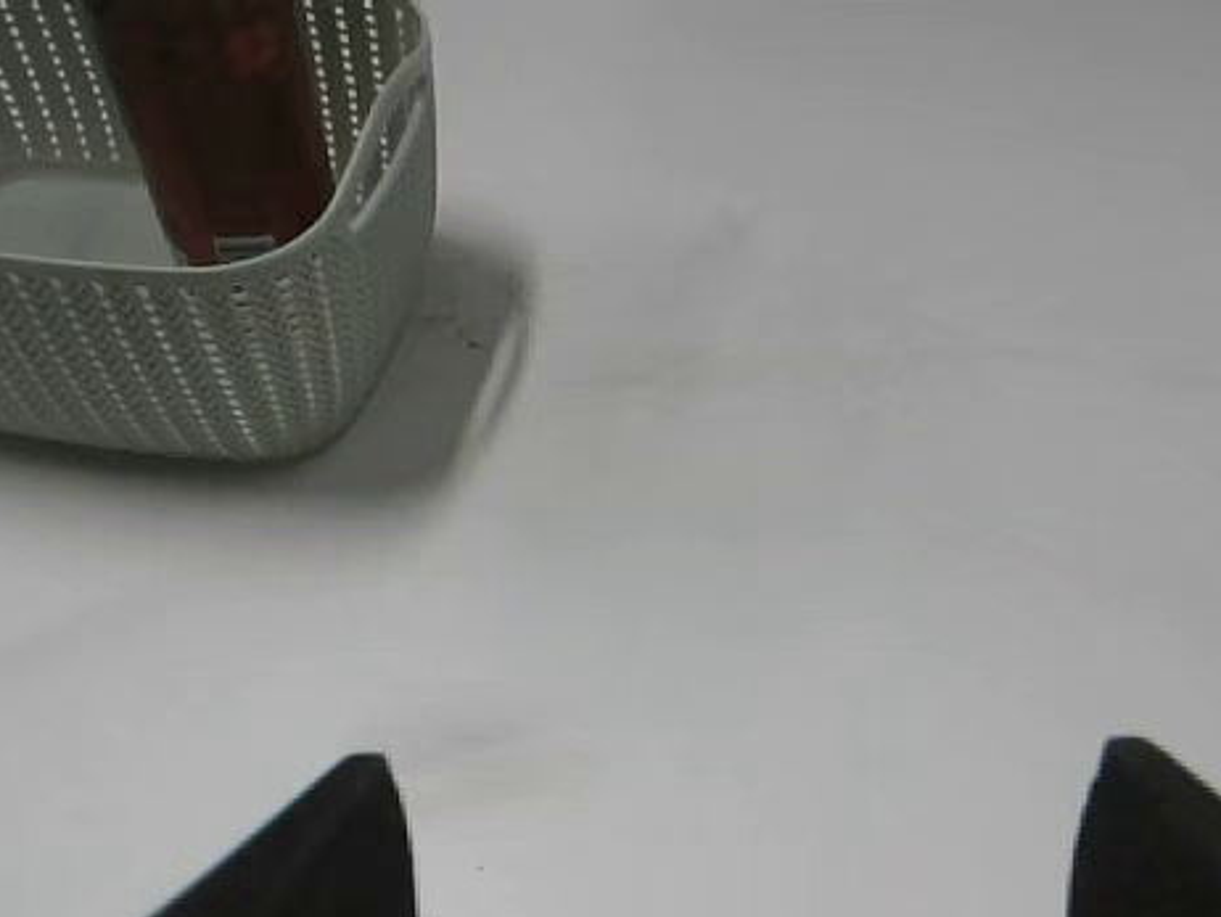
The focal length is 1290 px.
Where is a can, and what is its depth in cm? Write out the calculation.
Pixel: (223, 120)
Opposite edges: (132, 138), (314, 92)
Size in pixels = √((314 - 132)² + (138 - 92)²) = 188 px
Real size ≈ 5.1 cm
Distance = focal length × real size / size in pixels = 1290 × 5.1 / 188 = 35.0 cm
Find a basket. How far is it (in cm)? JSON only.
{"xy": [207, 342], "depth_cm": 34.7}
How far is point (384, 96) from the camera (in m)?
0.36
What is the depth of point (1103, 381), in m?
0.45
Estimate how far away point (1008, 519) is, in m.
0.41
